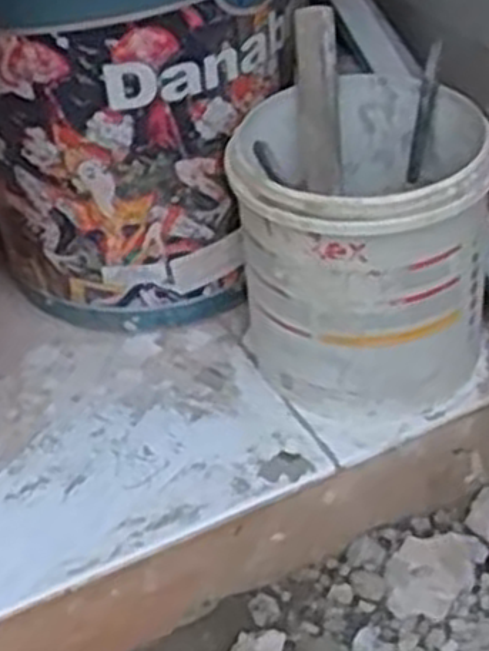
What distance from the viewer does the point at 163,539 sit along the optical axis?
2.325ft

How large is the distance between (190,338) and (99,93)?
0.739 feet

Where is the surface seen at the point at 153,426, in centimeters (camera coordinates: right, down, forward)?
(-6.8, 7.5, 79.0)

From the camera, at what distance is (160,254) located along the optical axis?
82.9 cm

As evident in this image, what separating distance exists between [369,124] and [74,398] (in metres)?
0.313

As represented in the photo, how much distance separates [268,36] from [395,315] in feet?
0.750

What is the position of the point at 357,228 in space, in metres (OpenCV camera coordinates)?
(0.071, -0.062, 0.667)

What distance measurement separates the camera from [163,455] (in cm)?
76.5

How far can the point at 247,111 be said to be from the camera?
783 millimetres

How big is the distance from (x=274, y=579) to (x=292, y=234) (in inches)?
10.20

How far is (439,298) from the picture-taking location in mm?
722

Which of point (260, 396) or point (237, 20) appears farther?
point (260, 396)

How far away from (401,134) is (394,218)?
16.7 cm

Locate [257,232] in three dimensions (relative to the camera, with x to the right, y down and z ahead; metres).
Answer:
(0.009, -0.063, 0.713)

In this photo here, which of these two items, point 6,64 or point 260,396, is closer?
point 6,64

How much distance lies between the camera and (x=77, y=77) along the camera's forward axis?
722 mm

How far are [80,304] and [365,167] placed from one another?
257mm

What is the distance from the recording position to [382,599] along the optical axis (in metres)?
0.776

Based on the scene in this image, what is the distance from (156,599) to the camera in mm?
737

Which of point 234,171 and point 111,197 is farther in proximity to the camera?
point 111,197

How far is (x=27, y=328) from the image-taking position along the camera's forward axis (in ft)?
3.060
